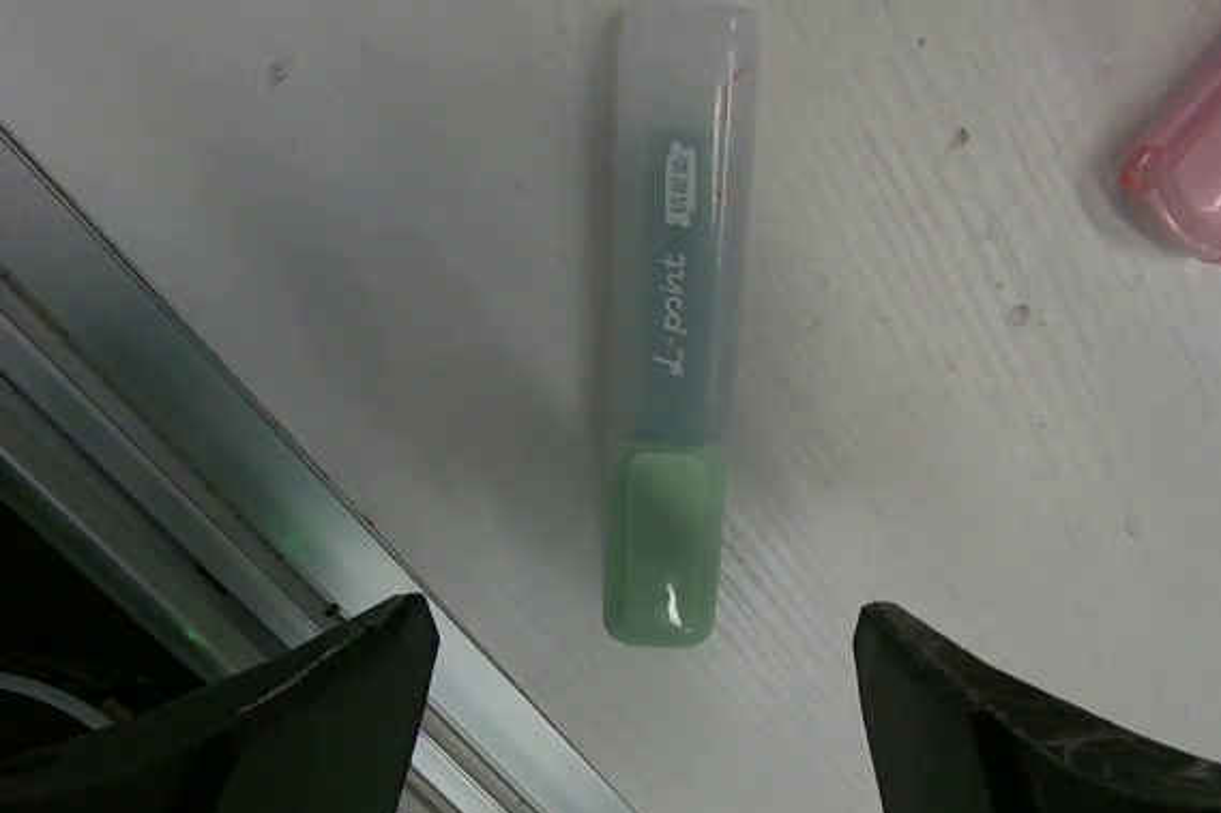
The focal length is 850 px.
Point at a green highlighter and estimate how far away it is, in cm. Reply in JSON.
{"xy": [689, 52], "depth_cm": 14.2}
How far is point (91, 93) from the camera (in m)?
0.146
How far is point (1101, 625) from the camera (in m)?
0.187
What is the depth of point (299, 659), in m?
0.110
